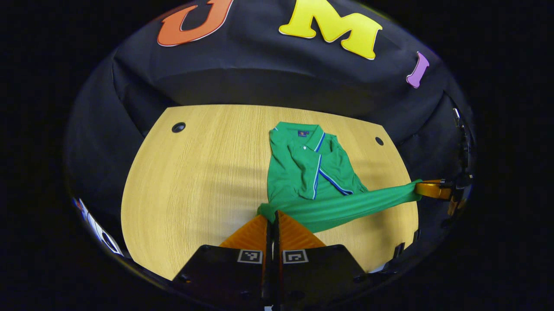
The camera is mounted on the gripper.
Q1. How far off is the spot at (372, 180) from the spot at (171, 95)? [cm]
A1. About 81.9 cm, straight-line.

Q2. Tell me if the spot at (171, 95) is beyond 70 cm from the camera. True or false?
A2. false

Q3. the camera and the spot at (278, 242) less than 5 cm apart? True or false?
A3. false

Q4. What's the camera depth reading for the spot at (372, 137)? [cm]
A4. Around 49.6 cm.

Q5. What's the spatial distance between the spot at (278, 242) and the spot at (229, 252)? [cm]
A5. About 4.0 cm apart.

